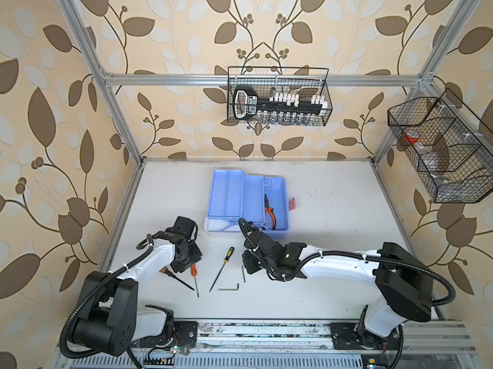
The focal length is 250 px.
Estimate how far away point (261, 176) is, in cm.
104.6
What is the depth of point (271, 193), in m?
1.094
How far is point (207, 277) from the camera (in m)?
0.873
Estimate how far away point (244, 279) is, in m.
0.865
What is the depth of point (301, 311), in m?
0.823
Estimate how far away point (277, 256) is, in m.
0.653
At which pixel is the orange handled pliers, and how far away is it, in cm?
(267, 209), 103.2 cm
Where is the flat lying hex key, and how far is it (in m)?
(237, 289), 0.842 m
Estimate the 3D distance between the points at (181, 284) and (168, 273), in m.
0.060
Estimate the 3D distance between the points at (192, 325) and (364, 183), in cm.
92.5
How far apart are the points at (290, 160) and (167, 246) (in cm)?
82.4
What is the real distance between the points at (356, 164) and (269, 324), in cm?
84.1
